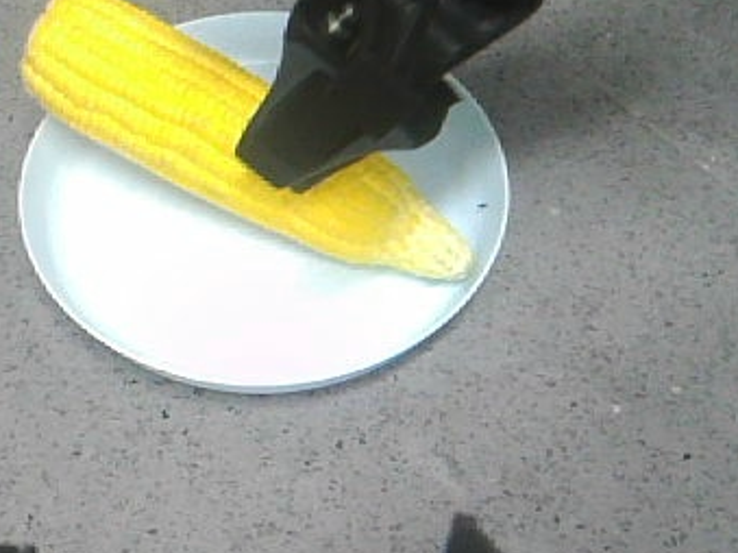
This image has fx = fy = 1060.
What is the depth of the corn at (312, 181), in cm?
38.4
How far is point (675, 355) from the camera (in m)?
0.378
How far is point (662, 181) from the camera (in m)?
0.420
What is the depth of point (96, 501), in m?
0.356
